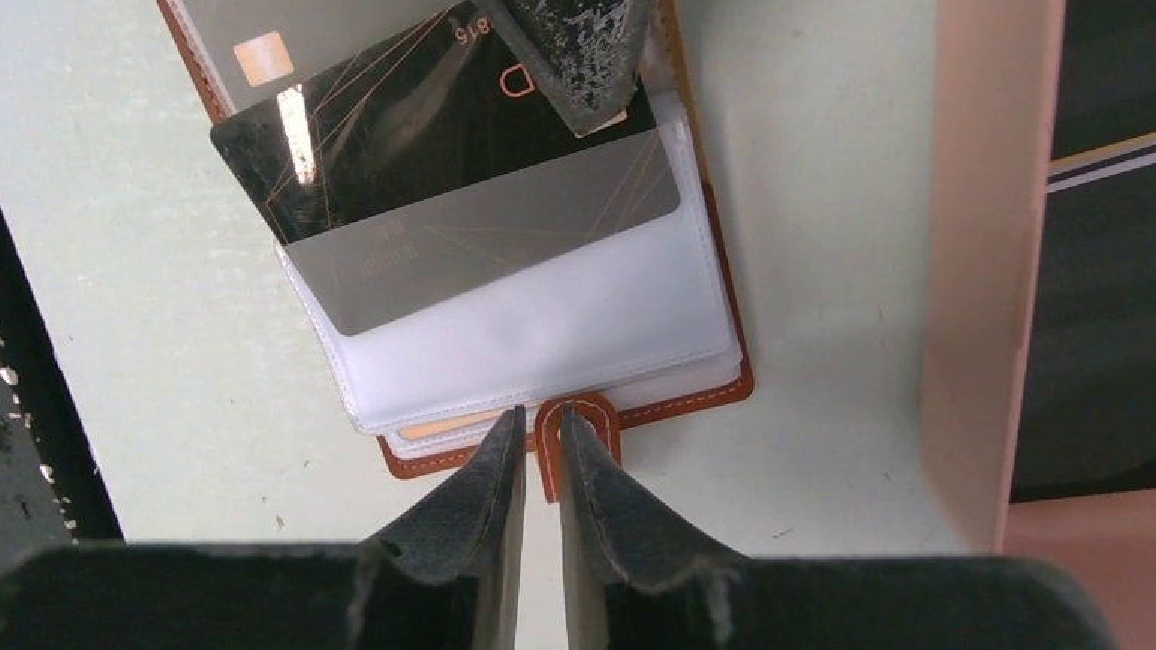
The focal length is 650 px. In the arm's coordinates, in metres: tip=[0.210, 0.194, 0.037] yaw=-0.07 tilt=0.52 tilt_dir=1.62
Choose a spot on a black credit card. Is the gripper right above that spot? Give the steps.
Black credit card: at (421, 177)
Where the gripper would land: (548, 375)
Offset right in the picture ≈ -0.026 m
Offset up in the picture ≈ 0.054 m
Picture right, in the arm's axes = (cos(yaw), sin(yaw)) = (cos(-0.07), sin(-0.07)) = (0.998, -0.070)
Picture up, in the arm's axes = (-sin(yaw), cos(yaw)) = (0.070, 0.998)
Move = offset right * picture right + offset up * picture up = -0.026 * (0.998, -0.070) + 0.054 * (0.070, 0.998) = (-0.022, 0.056) m
New position = tip + move = (0.210, 0.194) + (-0.022, 0.056) = (0.188, 0.250) m
Length of the move = sqrt((-0.022)^2 + 0.056^2) = 0.060 m
Lined up (within 0.02 m)? 0.060 >= 0.02, so no
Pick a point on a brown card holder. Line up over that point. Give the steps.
Brown card holder: at (734, 393)
Where the gripper would land: (548, 375)
Offset right in the picture ≈ 0.049 m
Offset up in the picture ≈ -0.003 m
Picture right, in the arm's axes = (cos(yaw), sin(yaw)) = (cos(-0.07), sin(-0.07)) = (0.998, -0.070)
Picture up, in the arm's axes = (-sin(yaw), cos(yaw)) = (0.070, 0.998)
Move = offset right * picture right + offset up * picture up = 0.049 * (0.998, -0.070) + (-0.003) * (0.070, 0.998) = (0.049, -0.006) m
New position = tip + move = (0.210, 0.194) + (0.049, -0.006) = (0.259, 0.188) m
Length of the move = sqrt(0.049^2 + (-0.006)^2) = 0.049 m
Lined up to begin with (within 0.02 m)? 0.049 >= 0.02, so no
